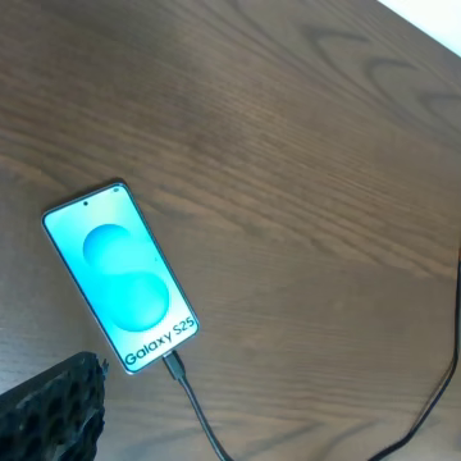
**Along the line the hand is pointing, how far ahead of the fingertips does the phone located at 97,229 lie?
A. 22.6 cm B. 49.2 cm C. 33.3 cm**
A

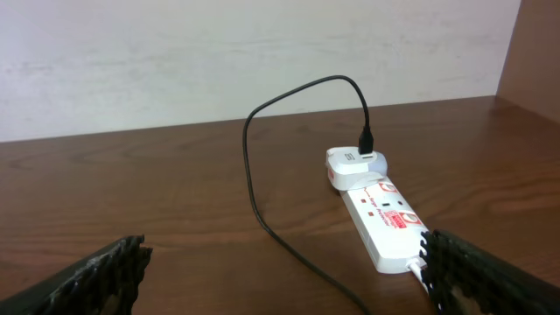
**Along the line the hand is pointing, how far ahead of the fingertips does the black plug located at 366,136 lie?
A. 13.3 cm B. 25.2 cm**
B

